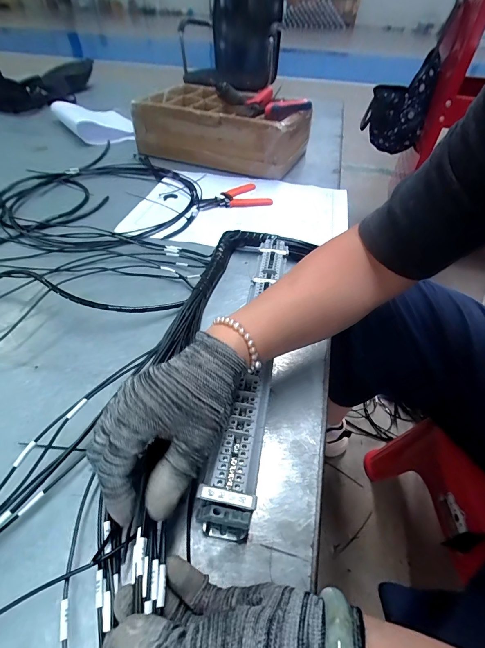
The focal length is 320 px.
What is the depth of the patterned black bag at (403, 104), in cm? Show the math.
Edges: (435, 46), (392, 155)
Real size ≈ 43.1 cm
Size in pixels = sqrt((435 - 392)^2 + (155 - 46)^2) = 117 px
Distance = focal length * real size / size in pixels = 320 * 43.1 / 117 = 117.9 cm
